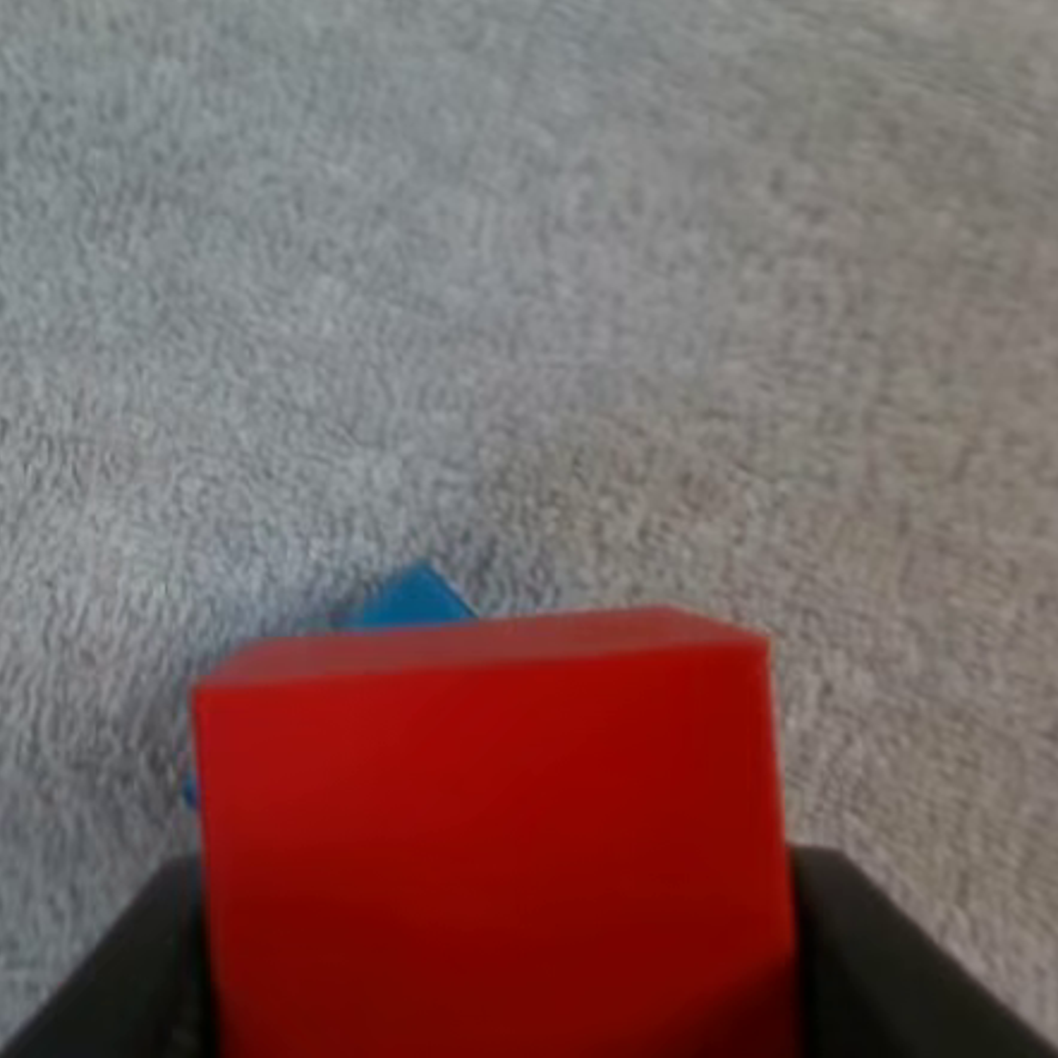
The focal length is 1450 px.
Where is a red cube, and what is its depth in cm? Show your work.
Position in the image: (489, 829)
Edges: (201, 862), (781, 830)
Apparent size = √((781 - 201)² + (862 - 830)²) = 581 px
Actual size ≈ 3.8 cm
Depth = focal length × actual size / apparent size = 1450 × 3.8 / 581 = 9.5 cm
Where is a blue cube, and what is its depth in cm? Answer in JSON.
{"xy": [408, 604], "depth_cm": 17.6}
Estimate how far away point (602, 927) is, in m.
0.094
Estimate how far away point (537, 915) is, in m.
0.094
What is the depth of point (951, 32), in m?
0.209
